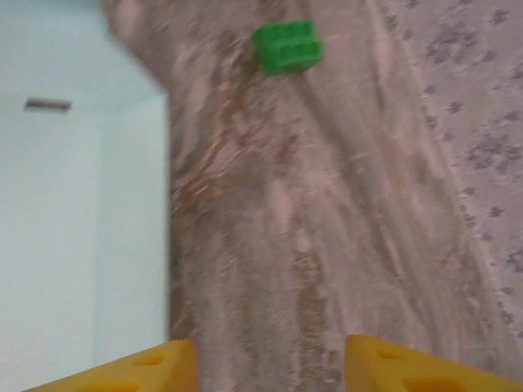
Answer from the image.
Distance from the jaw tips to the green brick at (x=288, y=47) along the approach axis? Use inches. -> 9.4
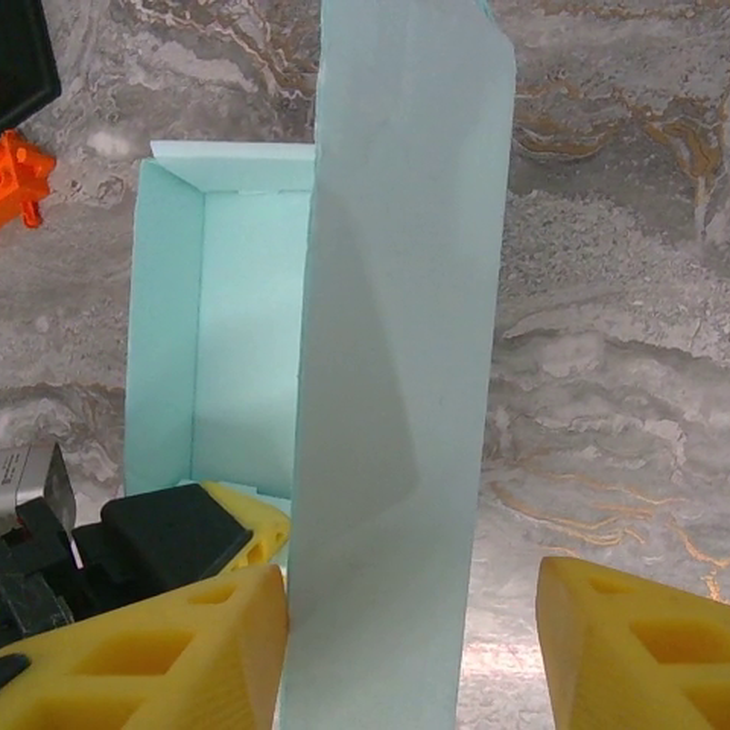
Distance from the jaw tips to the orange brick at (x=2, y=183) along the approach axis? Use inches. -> 10.7
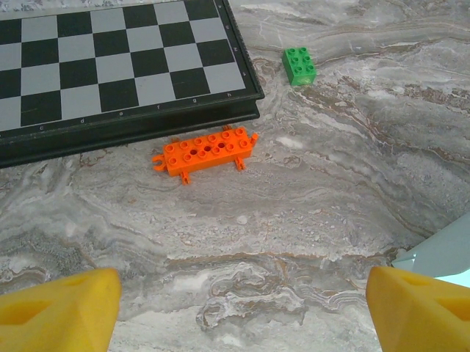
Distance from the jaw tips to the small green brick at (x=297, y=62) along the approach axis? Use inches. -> 13.5
